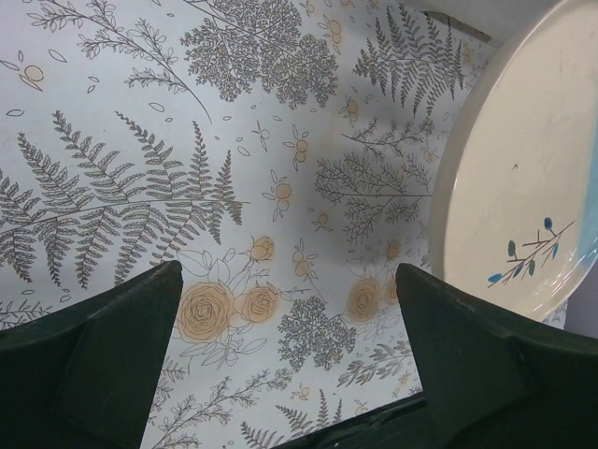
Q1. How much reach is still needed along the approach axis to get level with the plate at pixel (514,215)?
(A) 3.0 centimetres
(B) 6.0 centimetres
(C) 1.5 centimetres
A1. (B) 6.0 centimetres

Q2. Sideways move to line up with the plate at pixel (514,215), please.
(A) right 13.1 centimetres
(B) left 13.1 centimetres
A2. (A) right 13.1 centimetres

